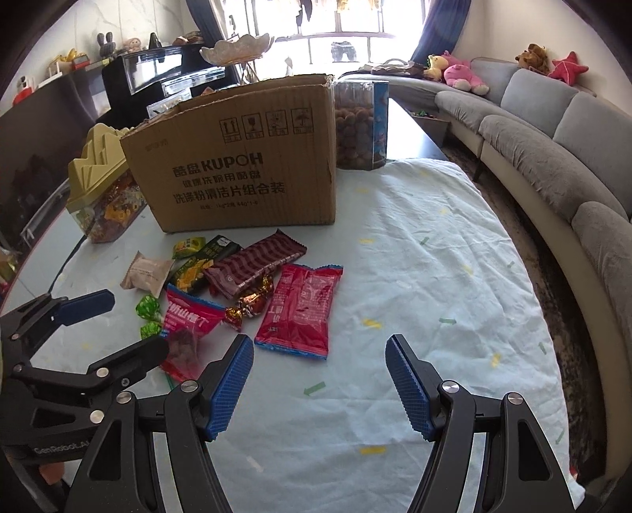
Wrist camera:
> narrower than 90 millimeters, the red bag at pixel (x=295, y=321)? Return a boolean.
true
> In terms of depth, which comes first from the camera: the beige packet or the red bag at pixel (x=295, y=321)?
red bag
